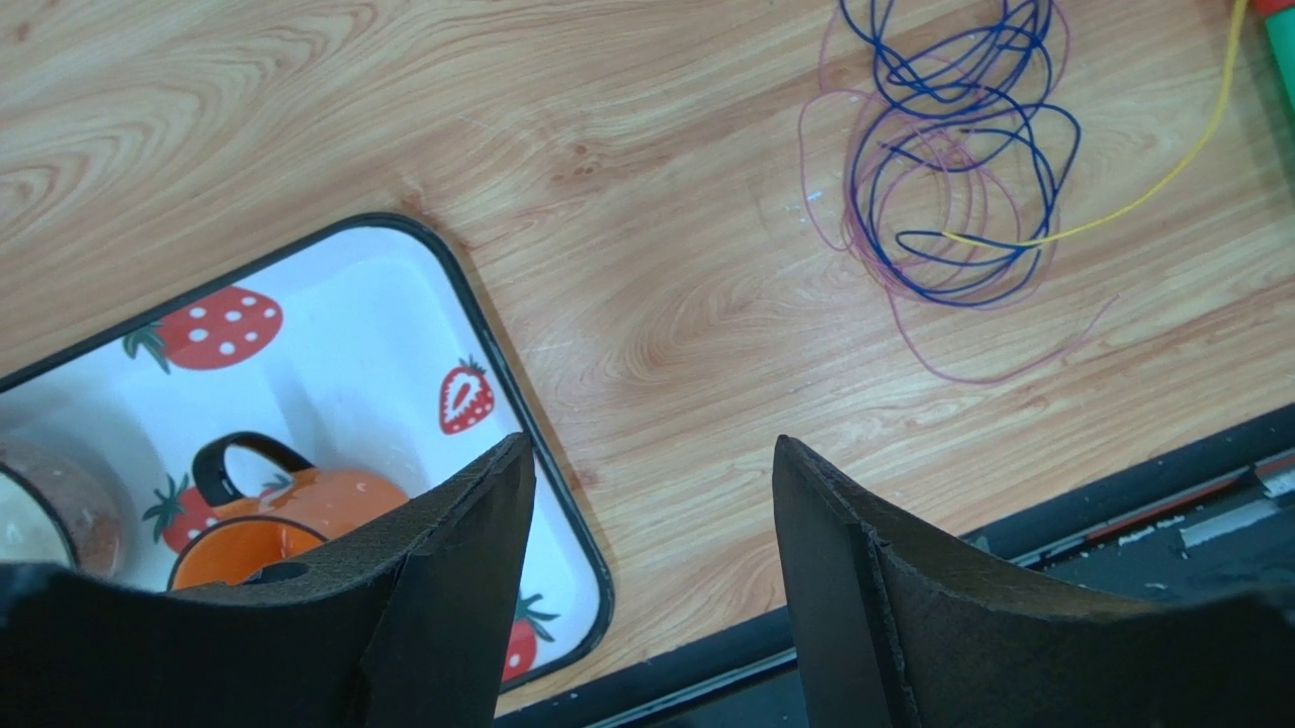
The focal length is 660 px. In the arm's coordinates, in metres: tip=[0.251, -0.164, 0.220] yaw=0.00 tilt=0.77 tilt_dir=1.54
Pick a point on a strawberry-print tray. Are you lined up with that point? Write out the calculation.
Strawberry-print tray: at (321, 360)
Spot straight below the gripper: (644, 365)
Gap right in the image: about -0.173 m
Gap up in the image: about 0.002 m
Image right, in the arm's axes = (cos(yaw), sin(yaw)) = (cos(0.00), sin(0.00)) = (1.000, 0.000)
Image up, in the arm's axes = (-sin(yaw), cos(yaw)) = (0.000, 1.000)
Move = gap right * image right + gap up * image up = -0.173 * (1.000, 0.000) + 0.002 * (0.000, 1.000) = (-0.173, 0.002) m
New position = tip + move = (0.251, -0.164) + (-0.173, 0.002) = (0.078, -0.162) m
Distance to move = sqrt((-0.173)^2 + 0.002^2) = 0.173 m
Lined up (within 0.02 m)? 0.173 >= 0.02, so no
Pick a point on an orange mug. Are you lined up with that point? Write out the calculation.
Orange mug: at (271, 524)
Spot straight below the gripper: (644, 365)
Gap right in the image: about -0.162 m
Gap up in the image: about -0.063 m
Image right, in the arm's axes = (cos(yaw), sin(yaw)) = (cos(0.00), sin(0.00)) = (1.000, 0.000)
Image up, in the arm's axes = (-sin(yaw), cos(yaw)) = (0.000, 1.000)
Move = gap right * image right + gap up * image up = -0.162 * (1.000, 0.000) + (-0.063) * (0.000, 1.000) = (-0.162, -0.063) m
New position = tip + move = (0.251, -0.164) + (-0.162, -0.063) = (0.089, -0.227) m
Distance to move = sqrt((-0.162)^2 + (-0.063)^2) = 0.174 m
Lined up (within 0.02 m)? 0.174 >= 0.02, so no
